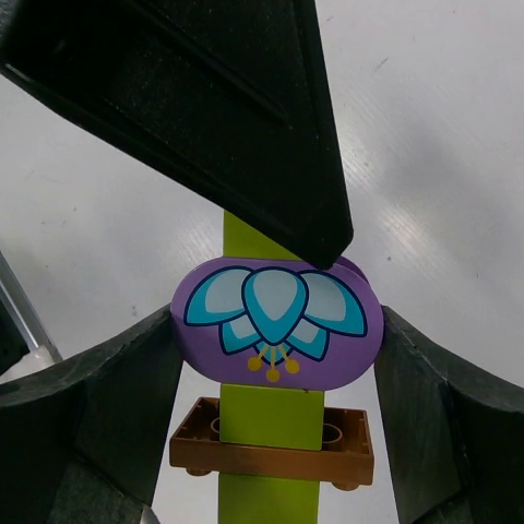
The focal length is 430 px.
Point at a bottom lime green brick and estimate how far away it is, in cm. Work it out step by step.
Pixel: (249, 499)
Opposite edges: (218, 498), (318, 498)
Apparent span = 318 − 218 = 100 px
True span ≈ 3.2 cm
Distance = focal length × true span ÷ apparent span = 430 × 3.2 ÷ 100 = 13.8 cm
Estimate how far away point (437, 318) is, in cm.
31.3
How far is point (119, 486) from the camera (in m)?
0.092
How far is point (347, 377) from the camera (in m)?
0.123
